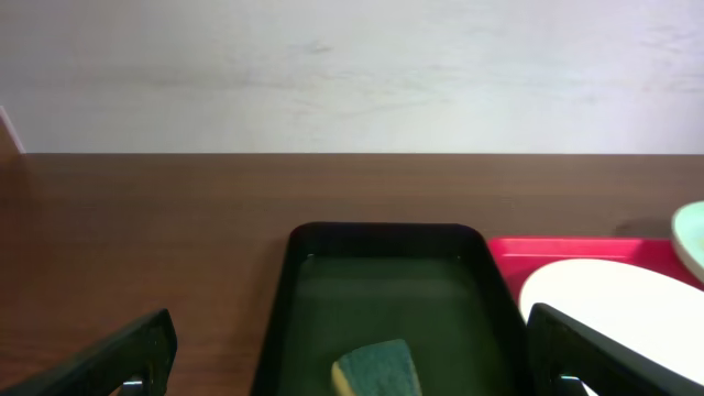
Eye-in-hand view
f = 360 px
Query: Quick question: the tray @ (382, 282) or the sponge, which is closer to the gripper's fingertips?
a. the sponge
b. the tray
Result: a
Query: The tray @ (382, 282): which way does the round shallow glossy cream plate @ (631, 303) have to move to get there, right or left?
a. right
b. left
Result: b
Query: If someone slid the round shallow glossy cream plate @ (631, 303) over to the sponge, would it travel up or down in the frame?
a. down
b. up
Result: a
